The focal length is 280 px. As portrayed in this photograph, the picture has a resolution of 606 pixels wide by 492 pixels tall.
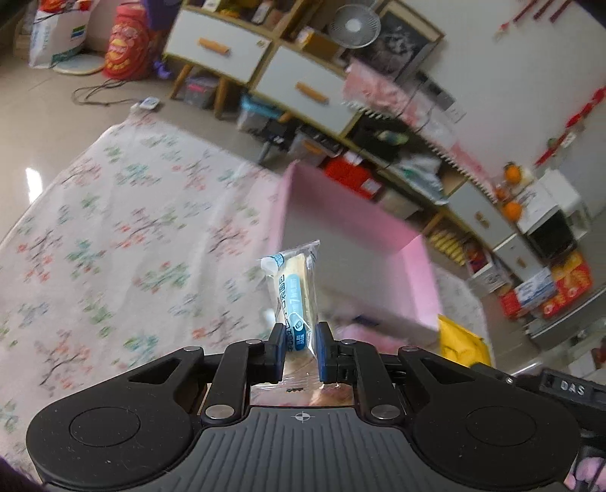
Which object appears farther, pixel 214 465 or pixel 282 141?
pixel 282 141

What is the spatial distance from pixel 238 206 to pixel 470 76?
125.4 centimetres

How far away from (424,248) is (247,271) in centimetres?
29.2

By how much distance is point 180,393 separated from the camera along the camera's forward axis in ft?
0.221

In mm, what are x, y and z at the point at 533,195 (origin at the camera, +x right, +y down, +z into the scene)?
(1226, -353, 1112)

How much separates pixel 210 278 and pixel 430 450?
9.86 inches

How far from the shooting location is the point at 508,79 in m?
0.845

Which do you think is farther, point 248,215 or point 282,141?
point 282,141

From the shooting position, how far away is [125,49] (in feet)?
2.357

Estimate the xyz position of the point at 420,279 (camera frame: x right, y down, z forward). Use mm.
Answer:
(181, 27, 414)

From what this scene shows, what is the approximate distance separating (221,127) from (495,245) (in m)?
1.435

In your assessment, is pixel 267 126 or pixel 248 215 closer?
pixel 248 215

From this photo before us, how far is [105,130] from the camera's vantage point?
0.676 m

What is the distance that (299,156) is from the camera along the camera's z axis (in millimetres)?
1094

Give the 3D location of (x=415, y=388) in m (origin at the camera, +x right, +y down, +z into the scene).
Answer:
(0.033, 0.038, 0.074)

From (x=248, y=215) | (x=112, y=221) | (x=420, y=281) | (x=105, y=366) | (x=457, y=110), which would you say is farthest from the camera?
(x=457, y=110)

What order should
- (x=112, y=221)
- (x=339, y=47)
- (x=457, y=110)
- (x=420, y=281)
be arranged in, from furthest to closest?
(x=457, y=110) → (x=339, y=47) → (x=420, y=281) → (x=112, y=221)

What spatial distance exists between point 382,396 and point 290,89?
100.9 cm

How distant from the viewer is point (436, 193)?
1.076 meters

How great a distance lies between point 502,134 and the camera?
1.054 metres

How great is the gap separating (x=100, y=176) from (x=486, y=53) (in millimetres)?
1429

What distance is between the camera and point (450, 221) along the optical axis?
1.379m

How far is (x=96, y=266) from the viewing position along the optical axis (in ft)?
0.670
